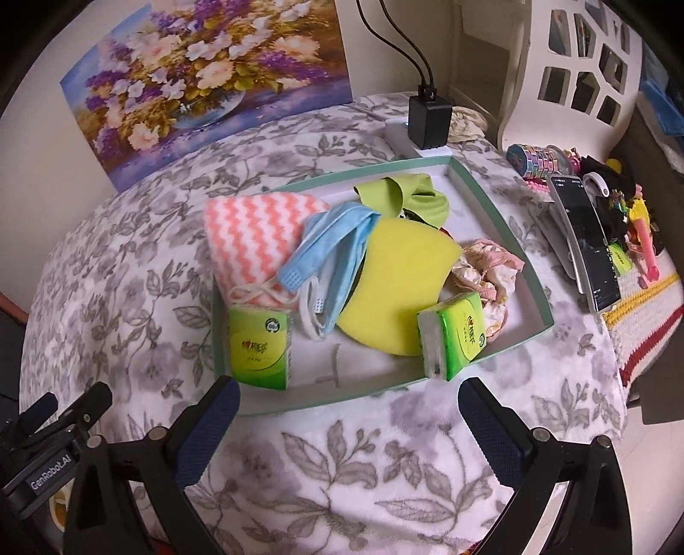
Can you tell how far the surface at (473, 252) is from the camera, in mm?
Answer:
217 millimetres
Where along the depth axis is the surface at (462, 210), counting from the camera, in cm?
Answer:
26.5 centimetres
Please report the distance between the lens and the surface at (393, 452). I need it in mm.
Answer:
178 millimetres
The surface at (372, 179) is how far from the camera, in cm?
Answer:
28.6 centimetres
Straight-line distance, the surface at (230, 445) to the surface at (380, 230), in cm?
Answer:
22.0 centimetres
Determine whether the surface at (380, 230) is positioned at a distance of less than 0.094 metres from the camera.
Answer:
no
